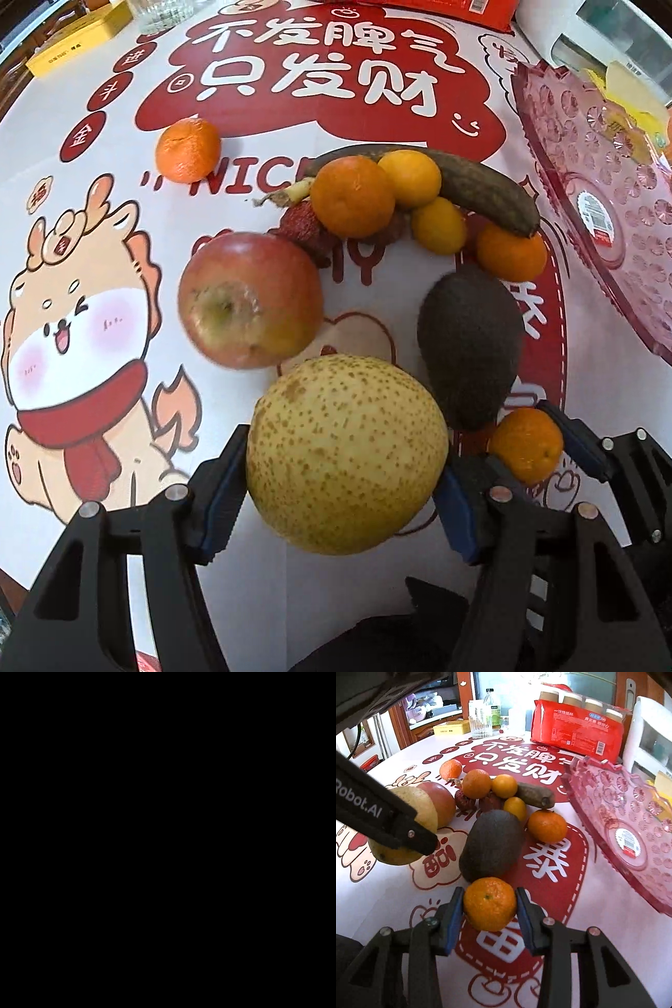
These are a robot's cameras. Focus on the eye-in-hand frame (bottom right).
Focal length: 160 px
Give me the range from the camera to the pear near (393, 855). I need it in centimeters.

9.8

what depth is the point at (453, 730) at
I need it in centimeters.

51.7

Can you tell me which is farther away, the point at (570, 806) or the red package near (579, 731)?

red package near (579, 731)

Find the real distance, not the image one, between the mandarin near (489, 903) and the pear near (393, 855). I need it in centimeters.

8.1

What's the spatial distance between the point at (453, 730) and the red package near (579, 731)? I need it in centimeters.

47.7

